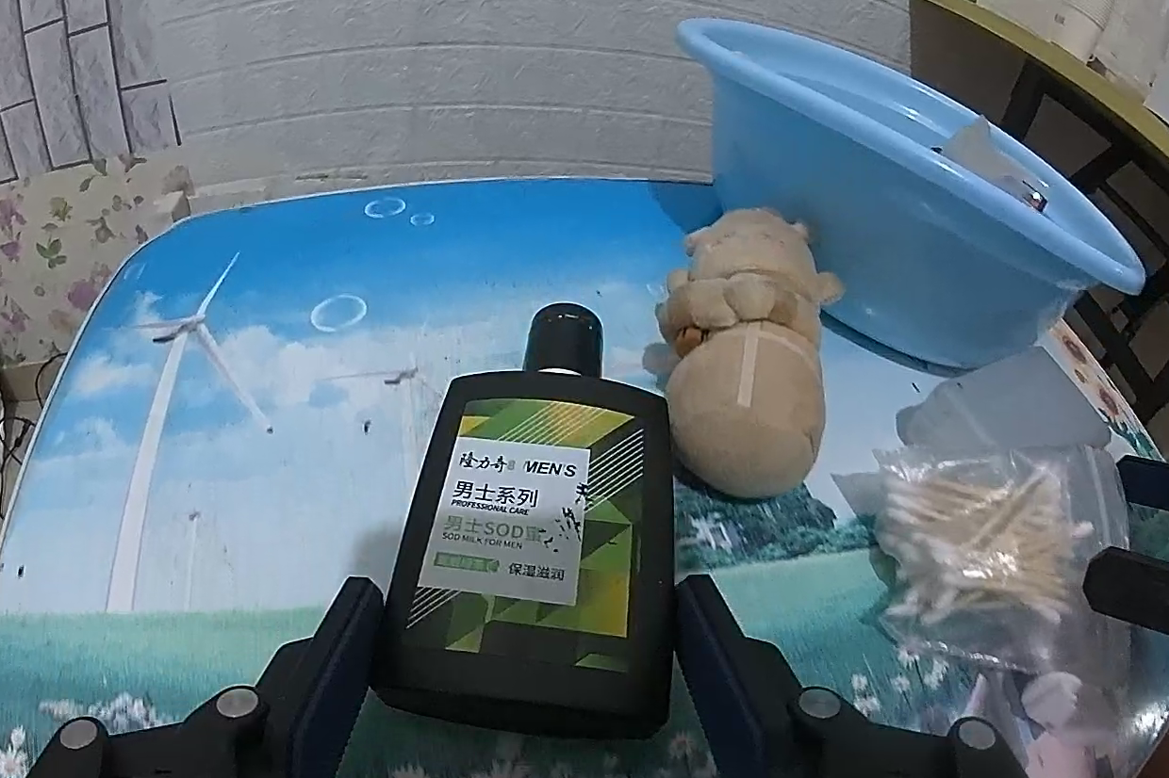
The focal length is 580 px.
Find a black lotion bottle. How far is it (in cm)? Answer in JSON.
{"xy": [528, 615], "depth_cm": 11.0}
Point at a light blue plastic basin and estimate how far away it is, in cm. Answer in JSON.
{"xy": [957, 275], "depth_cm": 15.7}
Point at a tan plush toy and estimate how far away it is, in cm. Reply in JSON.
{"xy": [737, 317], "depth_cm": 14.6}
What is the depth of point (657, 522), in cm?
12.6
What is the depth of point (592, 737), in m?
0.113
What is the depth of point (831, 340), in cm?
21.4
